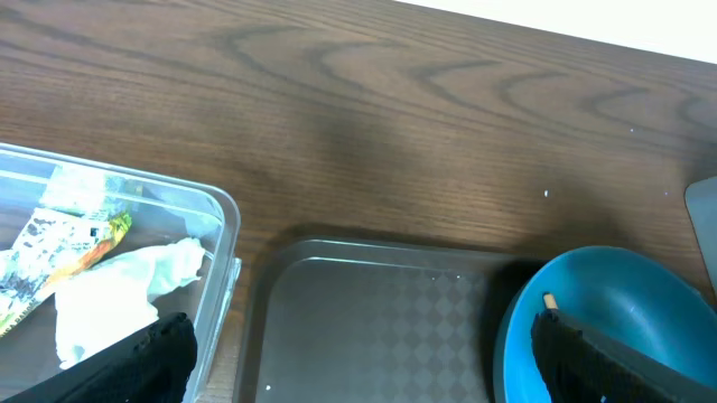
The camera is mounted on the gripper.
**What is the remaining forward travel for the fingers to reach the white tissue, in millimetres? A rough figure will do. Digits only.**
103

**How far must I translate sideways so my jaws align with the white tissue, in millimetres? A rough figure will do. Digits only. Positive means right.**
-161

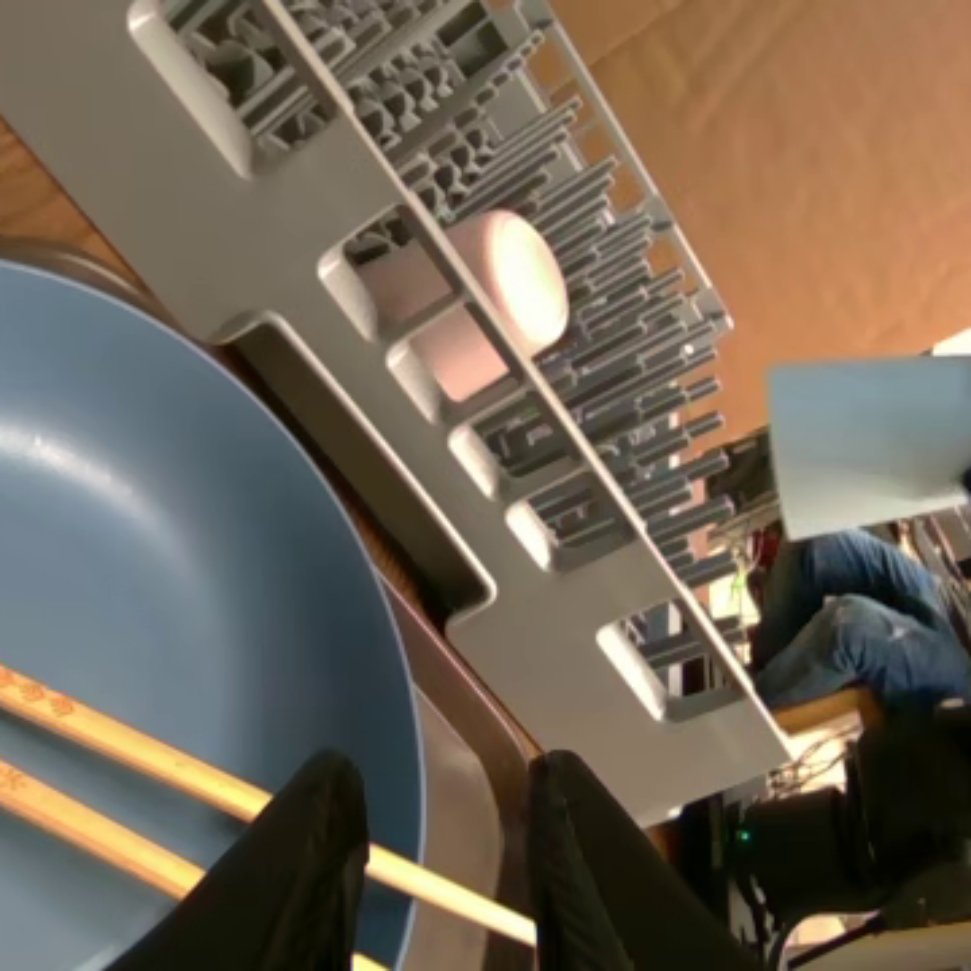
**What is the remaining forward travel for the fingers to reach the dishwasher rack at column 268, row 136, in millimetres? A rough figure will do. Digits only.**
241

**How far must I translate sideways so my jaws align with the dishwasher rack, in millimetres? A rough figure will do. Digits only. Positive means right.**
-57

